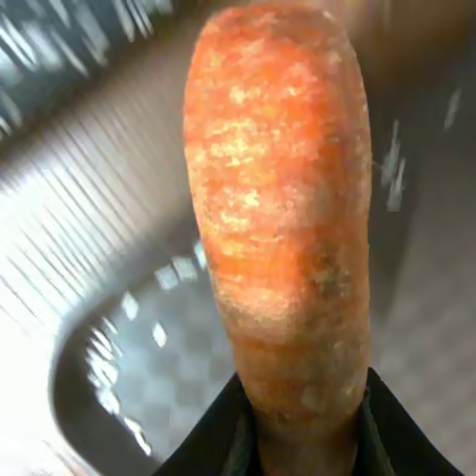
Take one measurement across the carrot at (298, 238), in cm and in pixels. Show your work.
Actual size: about 2.6 cm
Endpoints: (201, 238), (366, 238)
Size in pixels = 366 - 201 = 165 px
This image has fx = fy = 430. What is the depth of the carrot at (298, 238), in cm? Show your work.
Depth = focal length * actual size / size in pixels = 430 * 2.6 / 165 = 6.8 cm
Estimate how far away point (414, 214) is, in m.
0.186
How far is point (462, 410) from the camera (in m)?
0.214
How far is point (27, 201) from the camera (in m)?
0.157
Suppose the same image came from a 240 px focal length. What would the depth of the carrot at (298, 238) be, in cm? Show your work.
Depth = focal length * actual size / size in pixels = 240 * 2.6 / 165 = 3.8 cm
